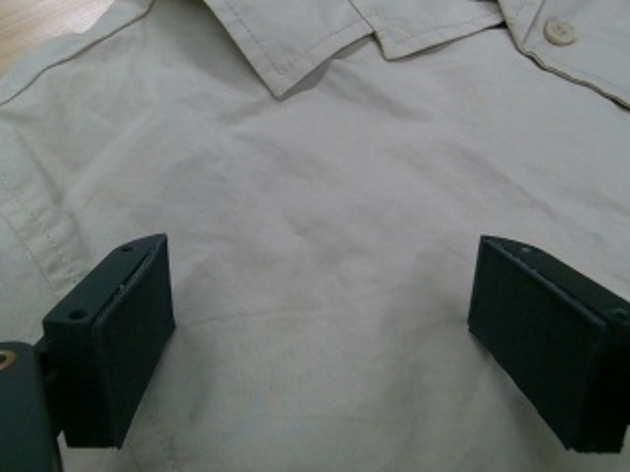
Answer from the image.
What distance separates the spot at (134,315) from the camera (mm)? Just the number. 70
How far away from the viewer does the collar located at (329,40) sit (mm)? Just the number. 138
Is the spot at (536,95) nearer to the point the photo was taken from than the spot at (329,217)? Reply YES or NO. NO
